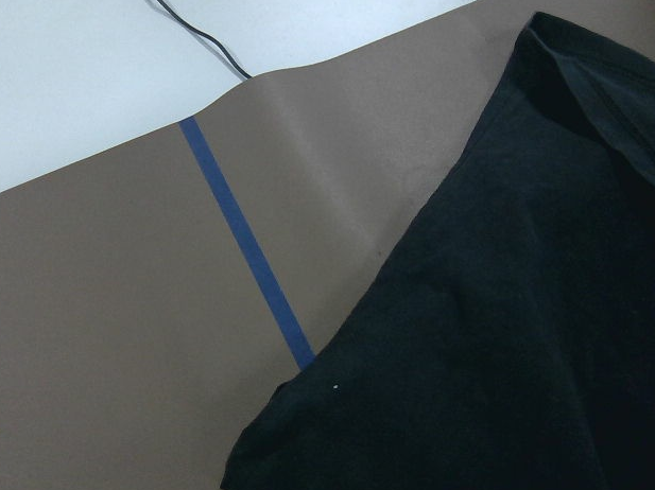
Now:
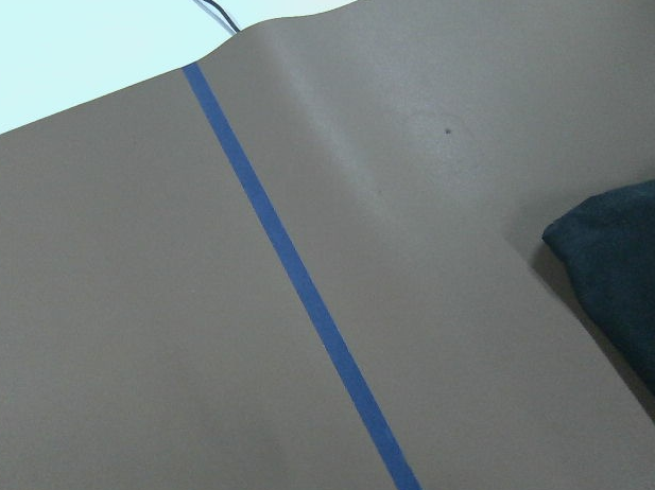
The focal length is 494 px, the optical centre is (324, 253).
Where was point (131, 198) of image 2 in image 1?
[125, 259]
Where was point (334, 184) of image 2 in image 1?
[332, 243]
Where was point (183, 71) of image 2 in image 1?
[179, 125]
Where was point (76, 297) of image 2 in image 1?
[68, 364]
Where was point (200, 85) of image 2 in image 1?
[196, 138]
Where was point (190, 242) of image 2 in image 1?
[184, 306]
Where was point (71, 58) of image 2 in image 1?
[75, 100]
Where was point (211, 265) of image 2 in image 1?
[205, 330]
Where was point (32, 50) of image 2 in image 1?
[36, 91]
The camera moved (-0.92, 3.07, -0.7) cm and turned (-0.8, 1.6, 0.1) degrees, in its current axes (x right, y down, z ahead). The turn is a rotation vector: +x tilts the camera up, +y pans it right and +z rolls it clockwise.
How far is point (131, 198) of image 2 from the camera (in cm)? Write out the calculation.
Match in image 1: (125, 259)
Lens distortion: small
With the camera's turn undone = (125, 259) rotated by (0.8, -1.6, -0.1) degrees = (109, 252)
Shift in y = 252 − 198 = 54 px
Pixels from centre = 252 − 253 = -1 px
Depth = (focal length × move down − pixels from centre × move ahead) ÷ shift = (494 × 3.07 − (-1) × (-0.7)) ÷ 54 = (1516.58 − 0.7) ÷ 54 = 1515.88 ÷ 54 = 28.1 cm
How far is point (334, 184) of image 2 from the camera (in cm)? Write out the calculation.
Match in image 1: (332, 243)
Lens distortion: small
With the camera's turn undone = (332, 243) rotated by (0.8, -1.6, -0.1) degrees = (318, 236)
Shift in y = 236 − 184 = 52 px
Pixels from centre = 236 − 253 = -17 px
Depth = (focal length × move down − pixels from centre × move ahead) ÷ shift = (494 × 3.07 − (-17) × (-0.7)) ÷ 52 = (1516.58 − 11.9) ÷ 52 = 1504.68 ÷ 52 = 28.9 cm
